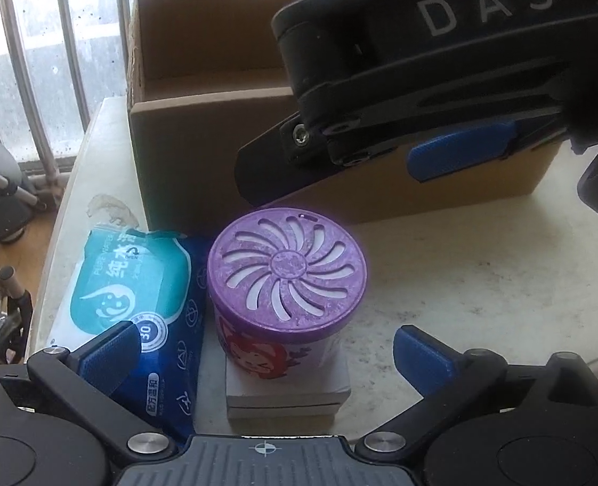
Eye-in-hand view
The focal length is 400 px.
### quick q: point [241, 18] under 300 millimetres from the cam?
no

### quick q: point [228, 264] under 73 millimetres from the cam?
no

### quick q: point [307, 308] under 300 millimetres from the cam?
yes

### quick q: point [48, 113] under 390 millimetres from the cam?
no

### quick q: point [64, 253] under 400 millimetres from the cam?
yes

